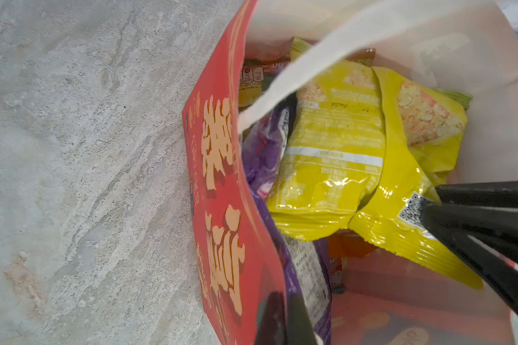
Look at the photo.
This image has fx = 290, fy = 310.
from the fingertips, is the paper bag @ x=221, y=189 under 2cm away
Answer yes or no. No
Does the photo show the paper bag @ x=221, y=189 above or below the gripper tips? Above
